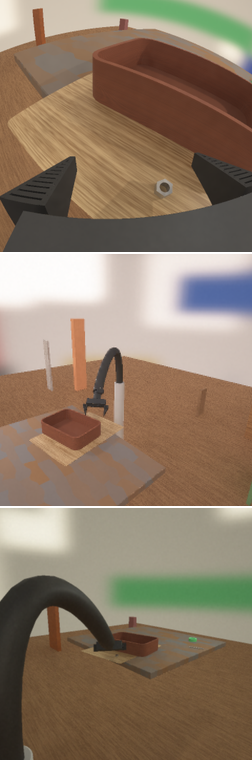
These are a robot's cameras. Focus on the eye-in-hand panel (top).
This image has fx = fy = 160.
Input: please estimate depth for the nut at (166, 186)
Output: 14.1 centimeters
Input: Is the point at (98, 96) located more distant from the camera compared to the bin at (183, 108)? True or false?
Output: True
Input: What's the additional depth of the point at (1, 92) compared with the point at (227, 146)?
Output: 144.0 centimeters
